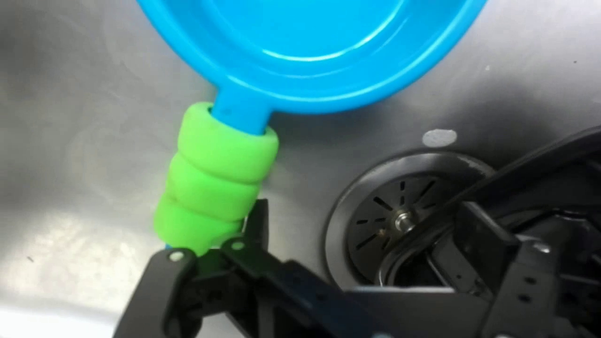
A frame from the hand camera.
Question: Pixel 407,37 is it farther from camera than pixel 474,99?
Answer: no

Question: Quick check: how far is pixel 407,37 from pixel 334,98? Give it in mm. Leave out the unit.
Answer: 37

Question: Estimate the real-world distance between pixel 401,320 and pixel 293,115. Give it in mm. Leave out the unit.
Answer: 106

